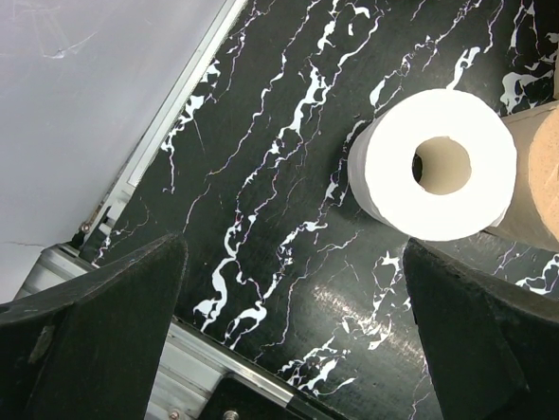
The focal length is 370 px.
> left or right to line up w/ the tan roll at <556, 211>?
Right.
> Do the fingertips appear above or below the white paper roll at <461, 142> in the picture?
Below.
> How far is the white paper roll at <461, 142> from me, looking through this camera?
250 mm.
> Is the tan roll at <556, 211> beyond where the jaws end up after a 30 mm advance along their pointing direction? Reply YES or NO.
YES.
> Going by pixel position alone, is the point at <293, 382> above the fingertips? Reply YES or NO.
NO.
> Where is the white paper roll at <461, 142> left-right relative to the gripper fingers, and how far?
Right 113 mm.
